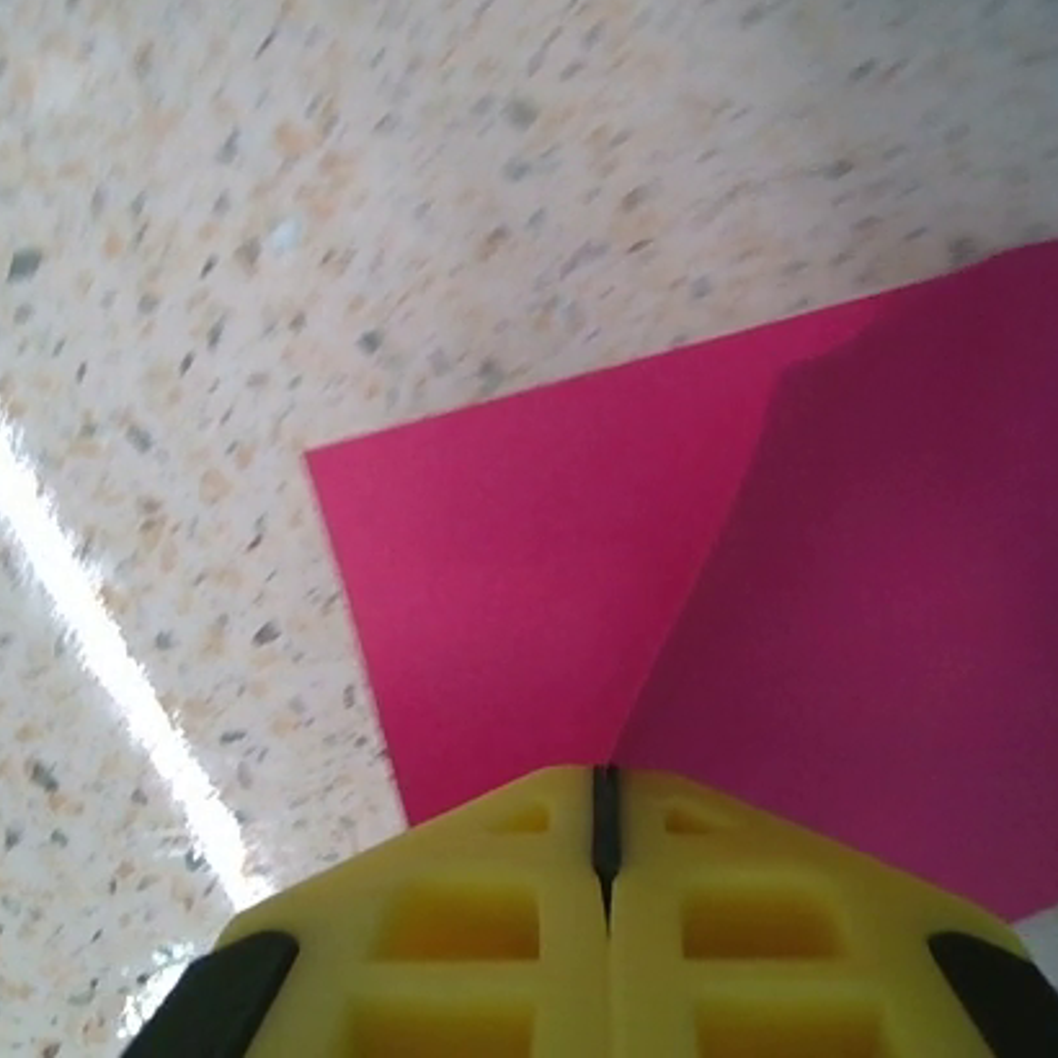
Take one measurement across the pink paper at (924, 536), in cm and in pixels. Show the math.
Physical size ≈ 10.3 cm
Edge pixels: (858, 303), (1031, 908)
Size in pixels = √((1031 − 858)² + (908 − 303)²) = 629 px
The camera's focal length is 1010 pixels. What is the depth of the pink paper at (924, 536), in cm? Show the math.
Distance = focal length × physical size / size in pixels = 1010 × 10.3 / 629 = 16.5 cm
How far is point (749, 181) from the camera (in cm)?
15.2
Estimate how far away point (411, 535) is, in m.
0.149
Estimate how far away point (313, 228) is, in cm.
14.5
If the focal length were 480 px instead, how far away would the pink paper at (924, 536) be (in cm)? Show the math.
Distance = focal length × physical size / size in pixels = 480 × 10.3 / 629 = 7.9 cm
